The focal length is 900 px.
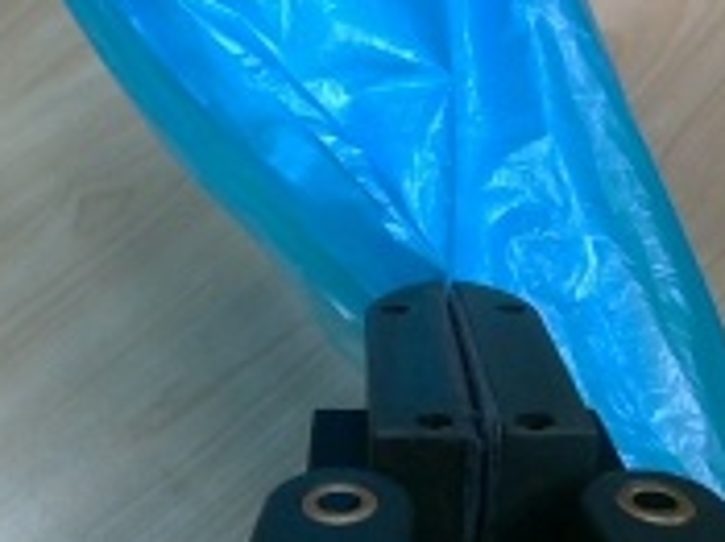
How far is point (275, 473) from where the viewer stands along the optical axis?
0.208 metres

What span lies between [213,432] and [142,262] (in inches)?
2.08

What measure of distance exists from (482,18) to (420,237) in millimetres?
49

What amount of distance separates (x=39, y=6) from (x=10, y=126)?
2.05 inches

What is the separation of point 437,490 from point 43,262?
17.9cm

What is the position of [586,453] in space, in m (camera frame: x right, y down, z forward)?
(0.020, 0.016, 0.079)

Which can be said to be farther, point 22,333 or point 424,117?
point 22,333

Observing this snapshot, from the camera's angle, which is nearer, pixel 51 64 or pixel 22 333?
pixel 22 333

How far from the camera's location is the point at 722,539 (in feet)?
0.220

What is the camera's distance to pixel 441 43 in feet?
0.533

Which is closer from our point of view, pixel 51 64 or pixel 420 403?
pixel 420 403

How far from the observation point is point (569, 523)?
7.5 centimetres

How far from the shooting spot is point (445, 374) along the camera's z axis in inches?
3.59

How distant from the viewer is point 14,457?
0.202 meters

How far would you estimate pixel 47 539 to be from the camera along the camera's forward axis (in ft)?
0.632

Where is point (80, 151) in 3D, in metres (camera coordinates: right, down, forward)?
(-0.080, -0.034, 0.256)

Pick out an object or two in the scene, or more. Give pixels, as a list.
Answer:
- blue film [457, 146]

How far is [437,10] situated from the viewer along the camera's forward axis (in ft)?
0.542
